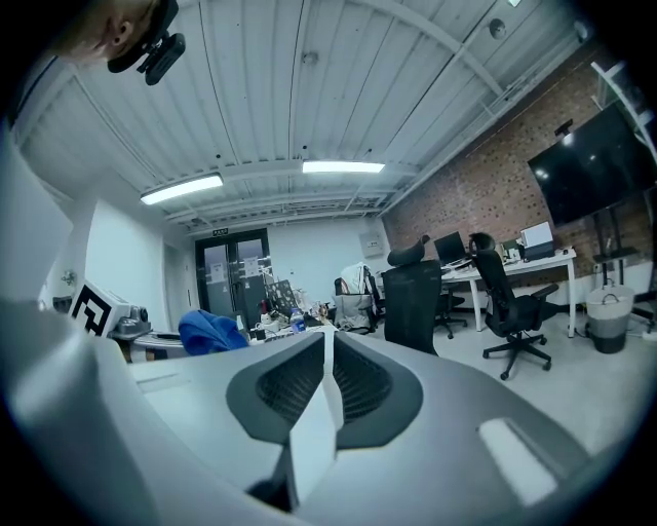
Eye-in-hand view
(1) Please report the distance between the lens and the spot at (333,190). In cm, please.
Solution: ~290.9 cm
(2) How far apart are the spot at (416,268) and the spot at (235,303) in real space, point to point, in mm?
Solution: ~3828 mm
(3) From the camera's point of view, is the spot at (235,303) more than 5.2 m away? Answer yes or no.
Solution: No
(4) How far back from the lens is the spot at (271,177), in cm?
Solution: ~230.7 cm
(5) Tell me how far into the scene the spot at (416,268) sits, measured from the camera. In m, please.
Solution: ~0.826 m
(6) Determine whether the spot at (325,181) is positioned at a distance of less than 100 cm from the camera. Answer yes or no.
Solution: No
